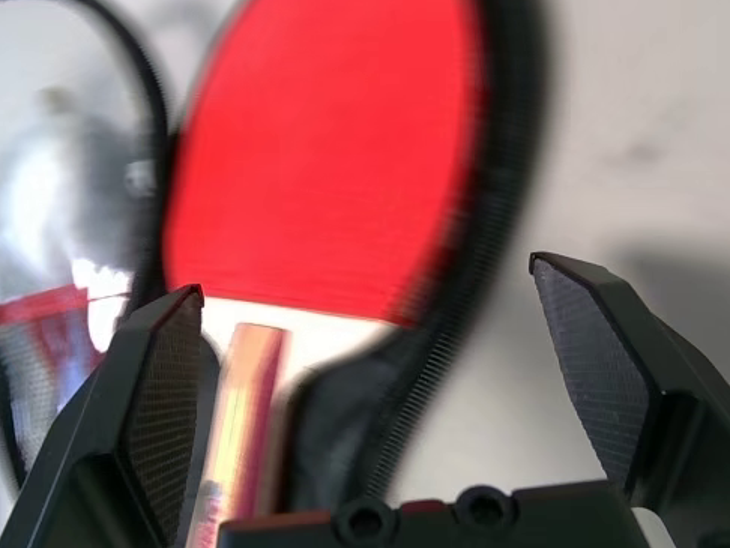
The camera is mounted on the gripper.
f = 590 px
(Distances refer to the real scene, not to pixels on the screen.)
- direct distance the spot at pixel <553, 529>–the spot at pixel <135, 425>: 2.2 in
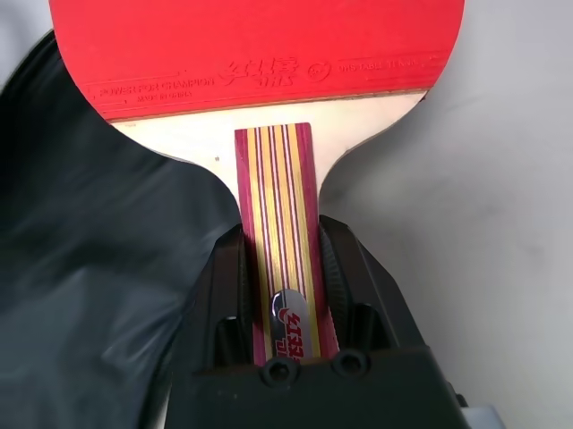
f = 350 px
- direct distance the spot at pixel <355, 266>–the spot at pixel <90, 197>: 7.0 in
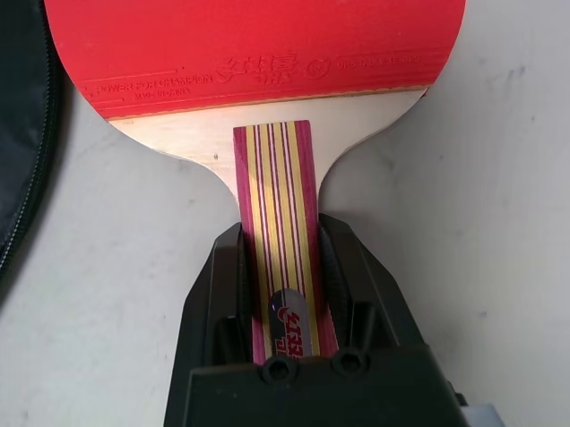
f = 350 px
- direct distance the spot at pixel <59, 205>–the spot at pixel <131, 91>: 2.4 in
